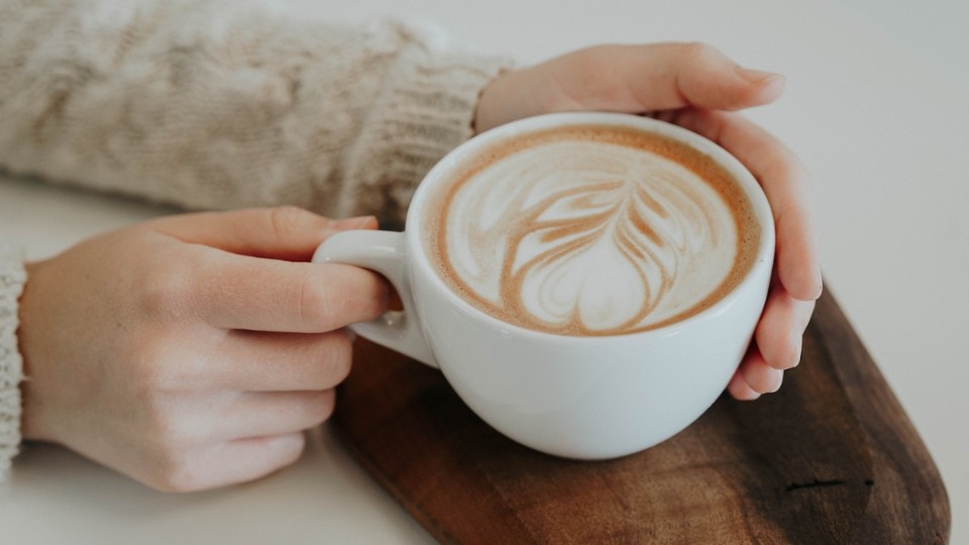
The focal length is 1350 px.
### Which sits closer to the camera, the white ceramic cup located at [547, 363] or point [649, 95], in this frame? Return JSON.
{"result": "white ceramic cup located at [547, 363]"}

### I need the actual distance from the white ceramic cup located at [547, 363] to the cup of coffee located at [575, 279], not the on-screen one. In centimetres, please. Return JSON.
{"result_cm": 3}

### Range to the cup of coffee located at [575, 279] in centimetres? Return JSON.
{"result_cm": 38}

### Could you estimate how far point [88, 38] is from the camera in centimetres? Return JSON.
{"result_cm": 51}

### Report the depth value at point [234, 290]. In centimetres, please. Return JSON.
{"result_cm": 39}

